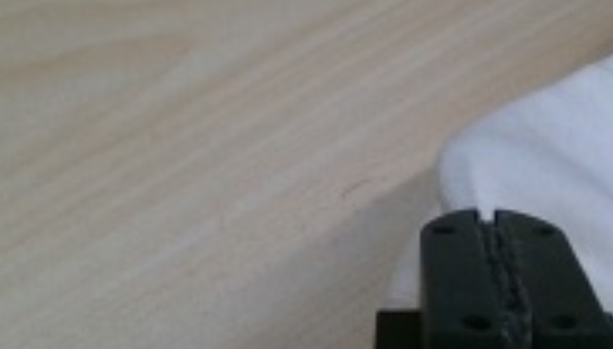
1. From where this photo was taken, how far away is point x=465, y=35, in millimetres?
~206 millimetres
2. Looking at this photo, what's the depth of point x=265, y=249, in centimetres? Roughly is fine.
~16 centimetres
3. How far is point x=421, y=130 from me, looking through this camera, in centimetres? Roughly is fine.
~19 centimetres
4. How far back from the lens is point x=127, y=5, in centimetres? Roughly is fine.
~20 centimetres
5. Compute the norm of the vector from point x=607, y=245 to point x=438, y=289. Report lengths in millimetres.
~45 millimetres
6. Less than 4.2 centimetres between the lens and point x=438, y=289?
No
